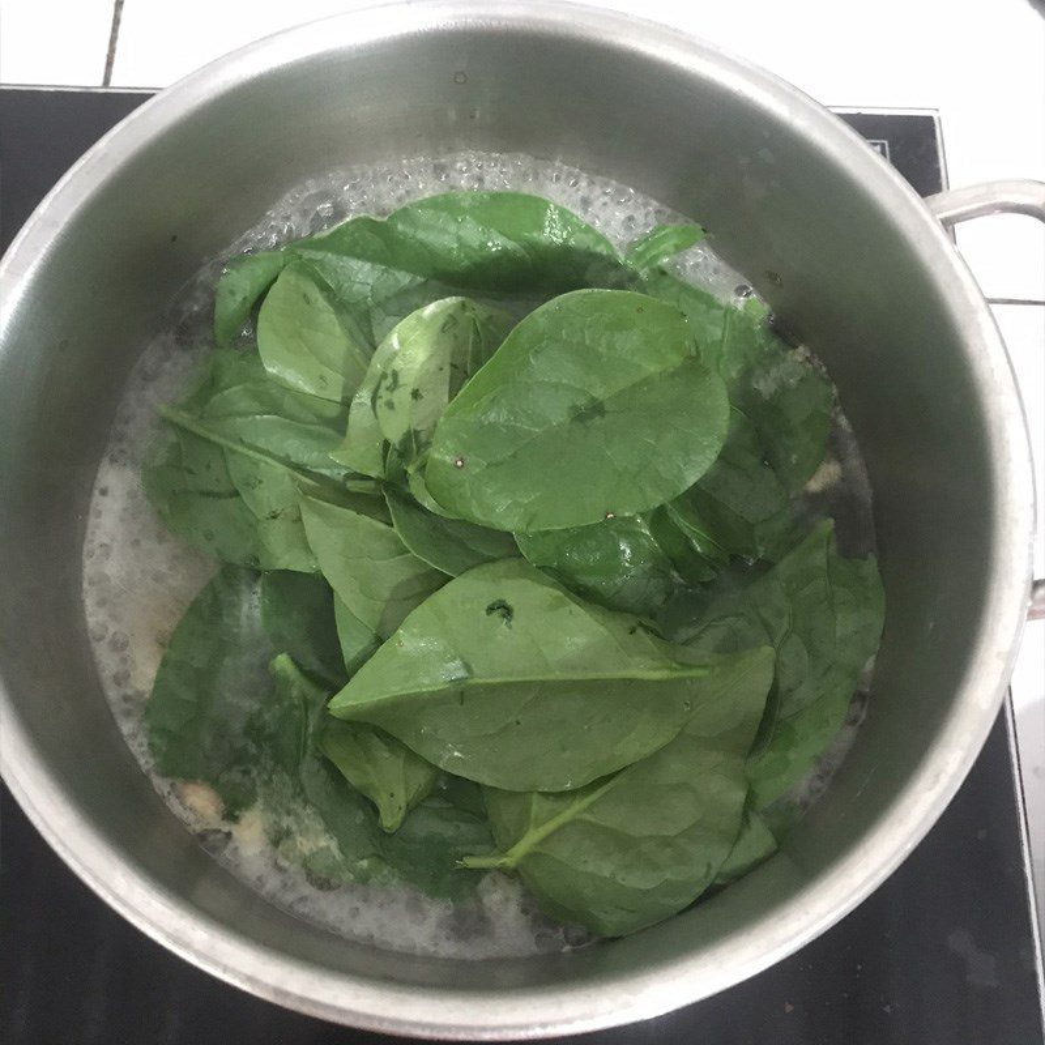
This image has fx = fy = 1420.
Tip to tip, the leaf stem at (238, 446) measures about 49 millimeters.
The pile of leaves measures 166 millimeters across.
